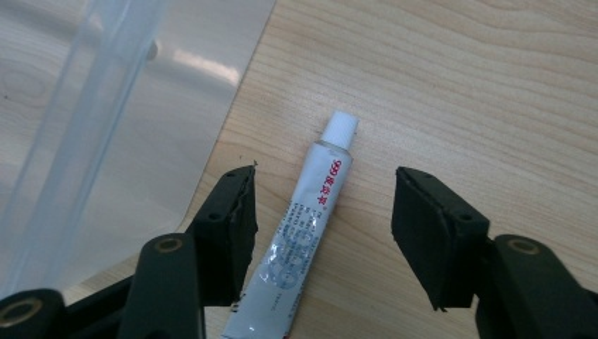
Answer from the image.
What is the depth value of the surface at (346, 300)? I need it in centimetres. Roughly is fine. Just the number.
Answer: 16
Work out how far the surface at (192, 133) is from the camera's viewpoint. I need it in centimetres. Roughly is fine. Just the number.
Answer: 17
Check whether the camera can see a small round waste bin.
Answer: Nope.
How much is the distance from the surface at (147, 199) to the small white tube @ (310, 212)? I need it in centimetres. Roughly is fine. Just the number.
Answer: 9
